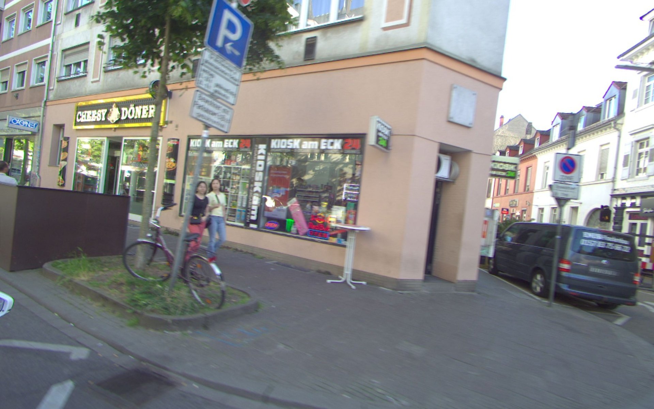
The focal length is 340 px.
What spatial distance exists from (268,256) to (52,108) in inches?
538

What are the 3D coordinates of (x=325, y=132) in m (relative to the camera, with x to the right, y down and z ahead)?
(-0.06, -1.72, 7.43)

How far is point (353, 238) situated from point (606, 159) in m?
23.1

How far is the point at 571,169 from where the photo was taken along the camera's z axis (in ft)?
23.6

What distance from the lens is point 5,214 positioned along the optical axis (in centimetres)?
517

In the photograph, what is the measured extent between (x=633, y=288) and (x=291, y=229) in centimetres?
805

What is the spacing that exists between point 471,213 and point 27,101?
68.3 feet

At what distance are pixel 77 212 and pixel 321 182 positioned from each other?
8.18 meters

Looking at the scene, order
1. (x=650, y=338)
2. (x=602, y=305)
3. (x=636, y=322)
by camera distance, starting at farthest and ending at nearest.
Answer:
(x=602, y=305)
(x=636, y=322)
(x=650, y=338)

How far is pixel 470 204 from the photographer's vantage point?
7118 millimetres

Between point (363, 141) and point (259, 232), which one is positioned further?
point (259, 232)

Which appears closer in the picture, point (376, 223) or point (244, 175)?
point (376, 223)

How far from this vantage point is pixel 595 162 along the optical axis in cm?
2213

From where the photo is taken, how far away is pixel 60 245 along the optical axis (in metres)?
5.50

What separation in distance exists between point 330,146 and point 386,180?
1550mm

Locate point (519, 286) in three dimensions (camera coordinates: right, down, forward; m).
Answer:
(5.55, 2.05, 9.78)

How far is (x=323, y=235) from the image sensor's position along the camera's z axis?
7.36m

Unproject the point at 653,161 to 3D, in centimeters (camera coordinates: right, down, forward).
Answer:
(1684, -259, 1742)

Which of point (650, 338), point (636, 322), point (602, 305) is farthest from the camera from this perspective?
point (602, 305)

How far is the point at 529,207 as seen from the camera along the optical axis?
30.9 m

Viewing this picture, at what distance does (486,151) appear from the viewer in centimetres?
723

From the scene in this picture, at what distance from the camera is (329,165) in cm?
1261

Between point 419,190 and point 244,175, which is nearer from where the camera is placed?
point 419,190
